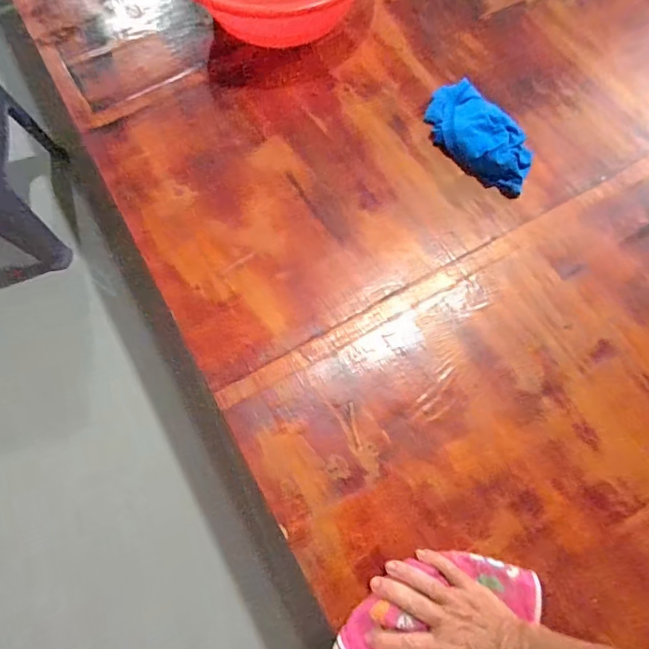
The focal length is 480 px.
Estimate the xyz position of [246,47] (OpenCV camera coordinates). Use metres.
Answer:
(-0.118, -0.421, 0.726)

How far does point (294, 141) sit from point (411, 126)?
0.169 meters

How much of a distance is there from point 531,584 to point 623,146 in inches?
23.15

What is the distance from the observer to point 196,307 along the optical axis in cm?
60.7

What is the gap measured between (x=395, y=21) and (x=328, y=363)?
540mm

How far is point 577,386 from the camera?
571 millimetres

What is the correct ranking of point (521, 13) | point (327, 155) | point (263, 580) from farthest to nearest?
point (263, 580) > point (521, 13) > point (327, 155)

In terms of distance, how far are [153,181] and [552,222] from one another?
54.4 cm

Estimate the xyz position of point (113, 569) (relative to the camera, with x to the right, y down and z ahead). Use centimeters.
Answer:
(-47.4, 55.1, 107.4)

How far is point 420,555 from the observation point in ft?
1.701

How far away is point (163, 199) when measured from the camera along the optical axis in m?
0.653

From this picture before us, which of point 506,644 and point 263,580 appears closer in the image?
point 506,644

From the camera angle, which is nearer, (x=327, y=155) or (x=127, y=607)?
(x=327, y=155)

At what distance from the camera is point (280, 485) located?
54.3 cm

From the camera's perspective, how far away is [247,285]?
2.019 feet

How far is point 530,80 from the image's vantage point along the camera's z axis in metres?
0.711

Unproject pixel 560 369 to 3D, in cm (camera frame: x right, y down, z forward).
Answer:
(28.8, 5.5, 58.2)

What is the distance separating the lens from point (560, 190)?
0.653 m

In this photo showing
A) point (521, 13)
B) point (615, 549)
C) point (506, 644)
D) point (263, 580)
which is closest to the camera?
point (506, 644)

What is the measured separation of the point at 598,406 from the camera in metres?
0.566

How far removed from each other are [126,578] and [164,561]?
9.3 cm

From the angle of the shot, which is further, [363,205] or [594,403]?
[363,205]

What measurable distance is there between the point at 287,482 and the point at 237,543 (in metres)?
0.558
